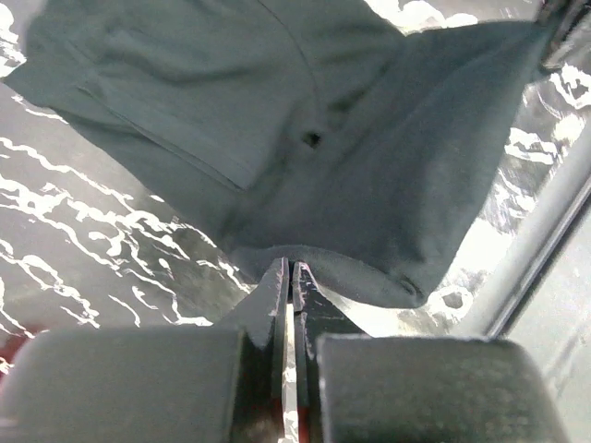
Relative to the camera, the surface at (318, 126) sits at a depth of 0.304 m.
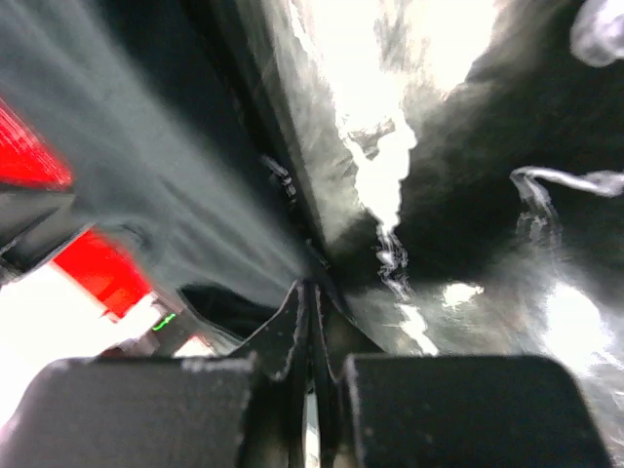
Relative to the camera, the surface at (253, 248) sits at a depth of 0.142 m.
